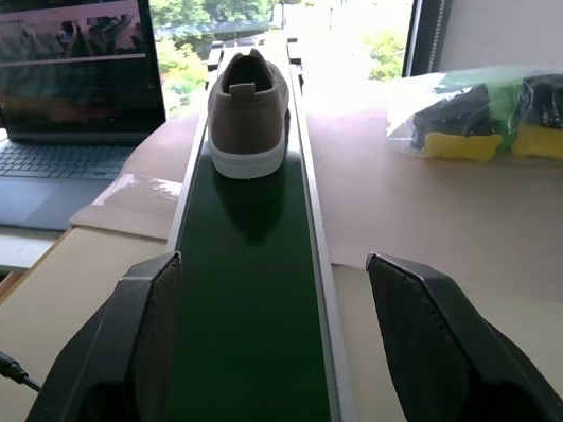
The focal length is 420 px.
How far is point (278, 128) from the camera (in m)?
0.301
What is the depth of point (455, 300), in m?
0.073
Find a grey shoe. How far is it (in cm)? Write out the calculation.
Pixel: (249, 94)
Endpoints: (248, 55), (248, 178)
Apparent span = 178 - 55 = 123 px
Physical span ≈ 8.8 cm
Distance from the camera = focal length * physical span / apparent span = 420 * 8.8 / 123 = 30.0 cm
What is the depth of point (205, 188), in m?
0.299
